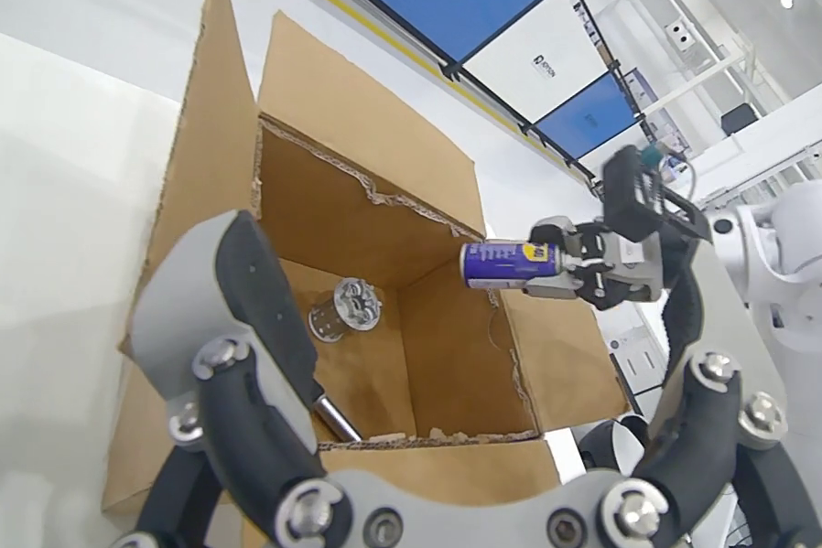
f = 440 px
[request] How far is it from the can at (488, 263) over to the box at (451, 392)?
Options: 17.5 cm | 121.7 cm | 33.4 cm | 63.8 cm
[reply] 17.5 cm
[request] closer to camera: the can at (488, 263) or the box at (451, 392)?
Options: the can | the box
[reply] the can
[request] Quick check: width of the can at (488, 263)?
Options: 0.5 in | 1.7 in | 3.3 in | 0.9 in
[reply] 1.7 in
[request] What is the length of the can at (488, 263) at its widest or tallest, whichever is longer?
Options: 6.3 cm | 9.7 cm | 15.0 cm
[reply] 9.7 cm
